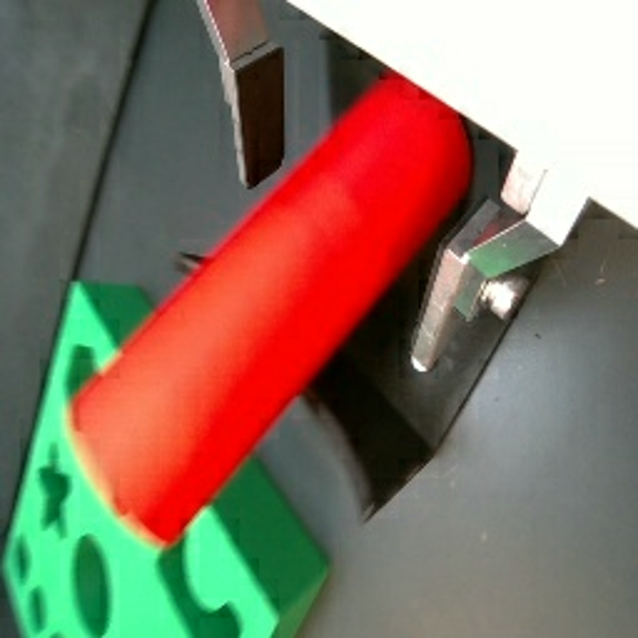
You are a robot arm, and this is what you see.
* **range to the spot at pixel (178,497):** 11.9 cm
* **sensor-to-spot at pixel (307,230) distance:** 12.9 cm
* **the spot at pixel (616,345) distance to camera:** 15.1 cm
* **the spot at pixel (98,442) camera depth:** 11.4 cm
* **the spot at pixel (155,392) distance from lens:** 11.6 cm
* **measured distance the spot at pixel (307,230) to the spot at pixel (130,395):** 6.7 cm
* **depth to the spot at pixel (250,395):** 12.4 cm
